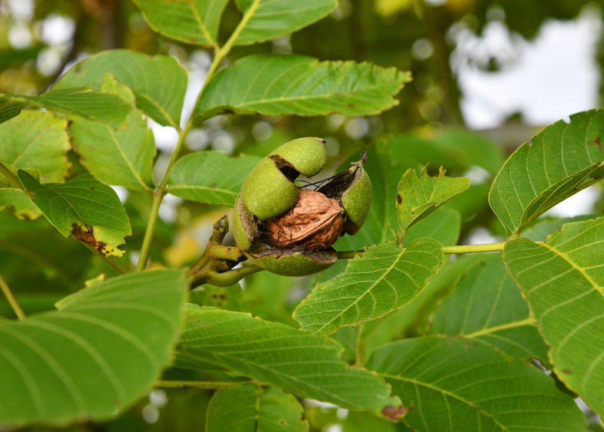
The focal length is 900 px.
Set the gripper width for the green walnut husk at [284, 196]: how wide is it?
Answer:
2.4 inches
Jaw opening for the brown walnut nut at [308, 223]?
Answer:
1.2 inches
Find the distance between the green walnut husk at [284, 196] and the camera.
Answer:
13.8 inches
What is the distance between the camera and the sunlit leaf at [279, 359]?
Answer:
12.6 inches
